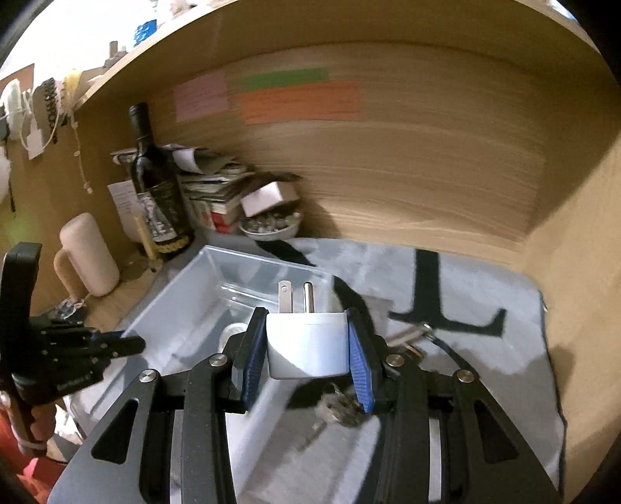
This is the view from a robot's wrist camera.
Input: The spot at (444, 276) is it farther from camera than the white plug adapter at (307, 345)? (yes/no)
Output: yes
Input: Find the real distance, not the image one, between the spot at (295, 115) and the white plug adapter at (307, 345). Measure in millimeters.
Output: 361 millimeters
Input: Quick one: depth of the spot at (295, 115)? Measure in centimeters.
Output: 34.2 centimeters
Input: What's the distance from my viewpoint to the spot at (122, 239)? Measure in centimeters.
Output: 41.5 centimeters
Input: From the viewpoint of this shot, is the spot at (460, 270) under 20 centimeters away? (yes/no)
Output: no
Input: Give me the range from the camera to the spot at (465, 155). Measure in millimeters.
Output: 276 millimeters
